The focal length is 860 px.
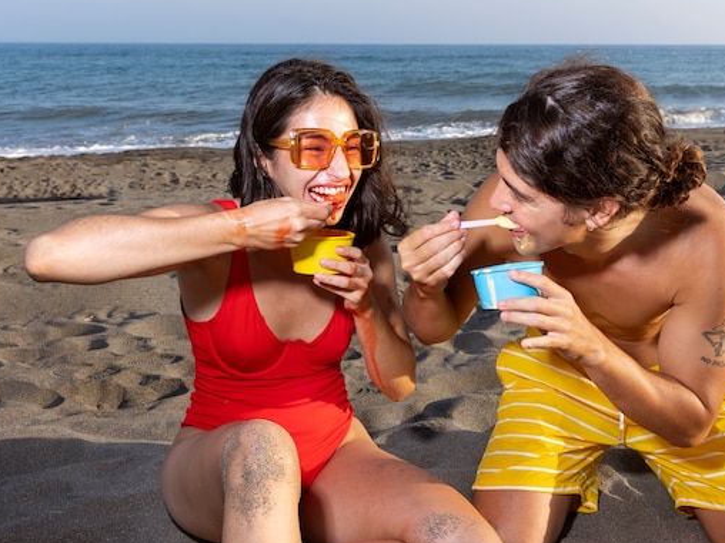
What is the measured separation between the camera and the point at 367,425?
12.7ft

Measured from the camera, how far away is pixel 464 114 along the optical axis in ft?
60.5

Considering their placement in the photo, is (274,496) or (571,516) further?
(571,516)

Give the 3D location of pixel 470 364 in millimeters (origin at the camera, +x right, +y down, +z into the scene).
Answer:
(563, 484, 4478)

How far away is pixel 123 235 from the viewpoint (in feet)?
7.78

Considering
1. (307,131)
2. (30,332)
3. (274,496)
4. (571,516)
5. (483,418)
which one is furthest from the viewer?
(30,332)

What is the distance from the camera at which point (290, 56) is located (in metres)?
3.20

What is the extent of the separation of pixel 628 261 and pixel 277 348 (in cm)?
125

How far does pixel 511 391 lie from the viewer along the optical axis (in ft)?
11.0

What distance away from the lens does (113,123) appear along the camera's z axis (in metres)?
17.4

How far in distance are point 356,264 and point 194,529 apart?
3.30 ft

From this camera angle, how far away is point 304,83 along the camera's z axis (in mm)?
2702

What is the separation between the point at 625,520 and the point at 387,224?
1371 millimetres

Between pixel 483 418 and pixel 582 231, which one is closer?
pixel 582 231

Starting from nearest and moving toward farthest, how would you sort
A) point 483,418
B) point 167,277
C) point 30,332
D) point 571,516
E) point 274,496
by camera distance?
point 274,496
point 571,516
point 483,418
point 30,332
point 167,277

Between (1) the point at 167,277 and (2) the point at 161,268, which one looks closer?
(2) the point at 161,268

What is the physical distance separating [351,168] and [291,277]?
414 mm

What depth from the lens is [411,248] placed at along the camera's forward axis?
2599mm

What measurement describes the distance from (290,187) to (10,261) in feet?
14.3

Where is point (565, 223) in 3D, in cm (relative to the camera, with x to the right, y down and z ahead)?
(62, -15, 259)

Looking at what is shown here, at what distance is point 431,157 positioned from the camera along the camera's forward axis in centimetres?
1227

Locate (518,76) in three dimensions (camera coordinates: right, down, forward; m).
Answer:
(5.13, -6.43, 28.07)

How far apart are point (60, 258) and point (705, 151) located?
11.3 meters
